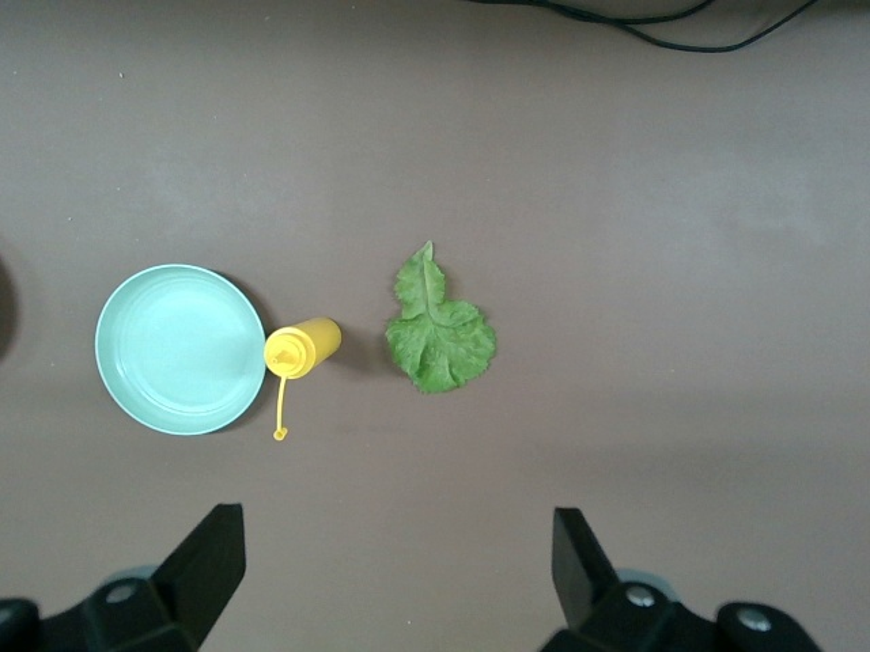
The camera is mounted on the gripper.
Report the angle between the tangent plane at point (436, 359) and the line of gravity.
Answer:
86 deg.
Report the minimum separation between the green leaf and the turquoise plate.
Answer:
14.1 centimetres.
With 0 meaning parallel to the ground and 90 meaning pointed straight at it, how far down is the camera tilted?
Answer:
83 deg.
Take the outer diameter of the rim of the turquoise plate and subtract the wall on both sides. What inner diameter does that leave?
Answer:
18.6 centimetres.
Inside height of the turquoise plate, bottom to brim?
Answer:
1.7 centimetres.
